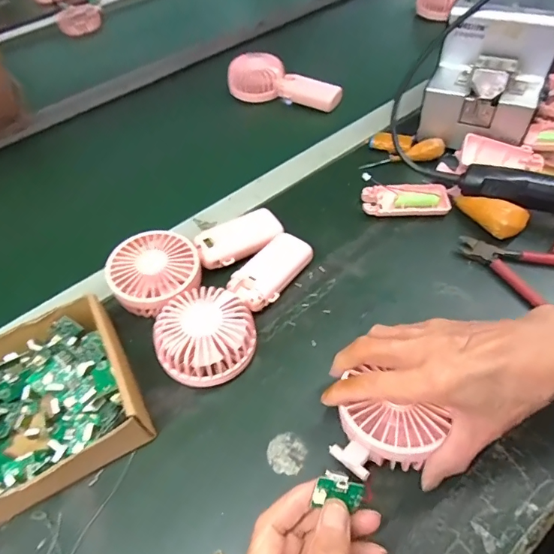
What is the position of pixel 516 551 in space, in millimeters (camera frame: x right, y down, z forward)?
(164, 188, 293)

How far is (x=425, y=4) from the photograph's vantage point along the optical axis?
0.780m

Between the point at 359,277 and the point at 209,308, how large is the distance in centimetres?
16.7

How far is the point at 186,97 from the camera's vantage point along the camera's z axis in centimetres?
75.3

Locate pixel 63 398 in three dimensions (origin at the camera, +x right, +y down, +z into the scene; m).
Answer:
(-0.179, 0.102, 0.359)

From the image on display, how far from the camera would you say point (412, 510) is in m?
0.314

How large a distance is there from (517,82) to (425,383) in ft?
1.296

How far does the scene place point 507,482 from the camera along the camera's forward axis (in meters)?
0.323

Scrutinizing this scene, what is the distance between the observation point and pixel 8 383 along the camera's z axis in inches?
14.44

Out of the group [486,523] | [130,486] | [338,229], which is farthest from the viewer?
[338,229]

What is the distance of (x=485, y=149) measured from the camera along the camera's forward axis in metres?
0.507

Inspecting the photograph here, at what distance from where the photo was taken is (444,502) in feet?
1.039

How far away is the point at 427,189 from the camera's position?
1.640ft

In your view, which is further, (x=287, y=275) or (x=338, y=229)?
(x=338, y=229)

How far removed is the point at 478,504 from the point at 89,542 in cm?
28.8

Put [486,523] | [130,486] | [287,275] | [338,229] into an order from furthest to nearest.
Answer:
[338,229]
[287,275]
[130,486]
[486,523]

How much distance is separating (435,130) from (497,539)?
1.463 feet

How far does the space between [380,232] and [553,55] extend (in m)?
0.265

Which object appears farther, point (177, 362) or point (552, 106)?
point (552, 106)

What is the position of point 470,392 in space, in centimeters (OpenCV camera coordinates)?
(12.1, 7.3, 26.8)

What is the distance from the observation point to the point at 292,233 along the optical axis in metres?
0.465

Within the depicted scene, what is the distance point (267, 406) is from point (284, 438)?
0.046 m

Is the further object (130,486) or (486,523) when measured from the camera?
(130,486)
